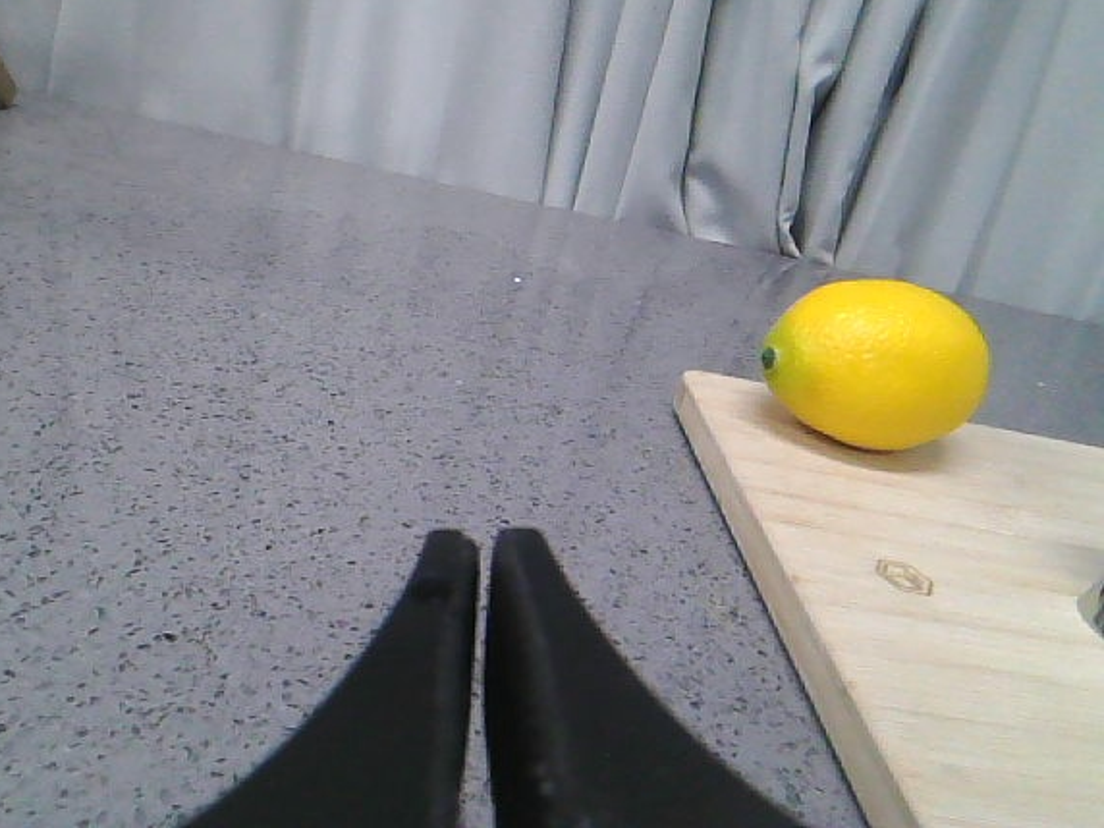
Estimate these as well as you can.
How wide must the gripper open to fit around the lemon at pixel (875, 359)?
That'd be about 82 mm.

